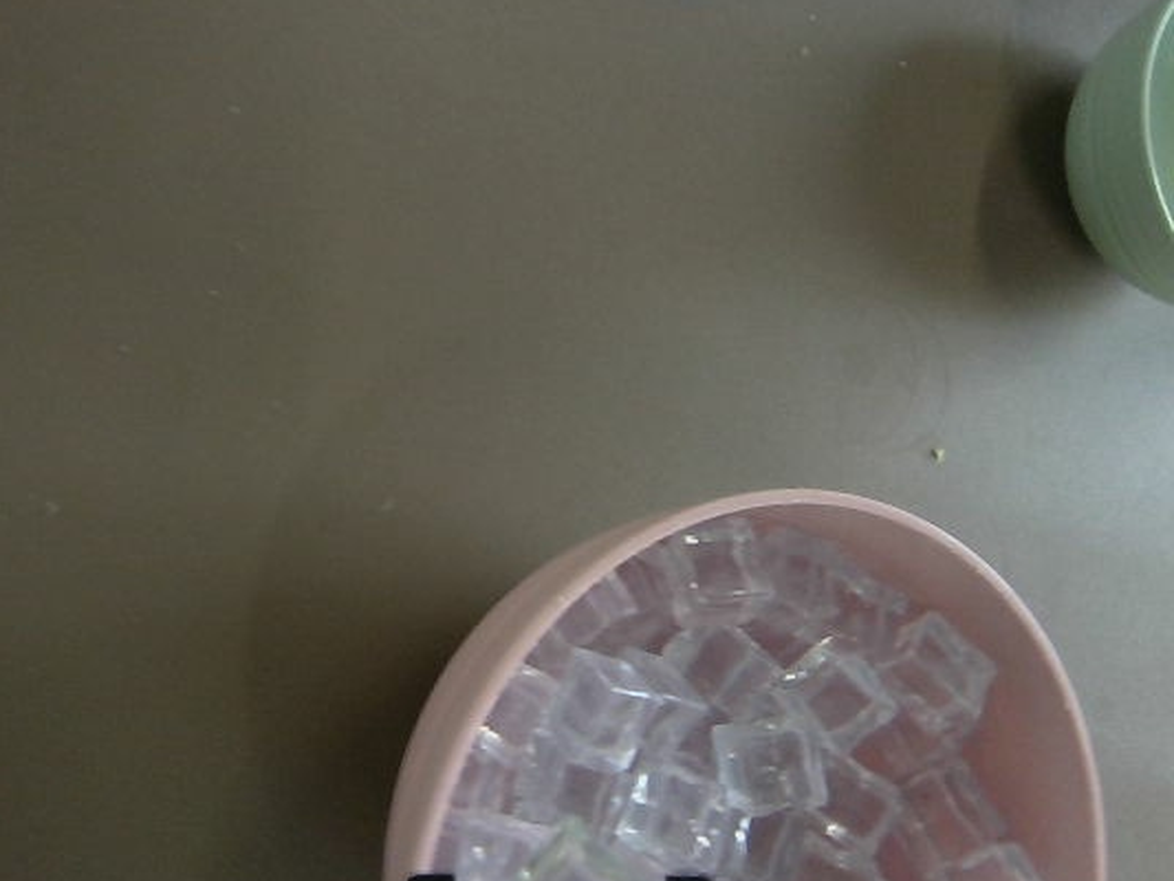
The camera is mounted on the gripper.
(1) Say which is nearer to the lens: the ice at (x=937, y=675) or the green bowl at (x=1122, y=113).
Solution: the ice
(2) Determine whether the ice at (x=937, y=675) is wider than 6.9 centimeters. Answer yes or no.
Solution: no
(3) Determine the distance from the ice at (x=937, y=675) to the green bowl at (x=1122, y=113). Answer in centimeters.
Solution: 22.0 centimeters
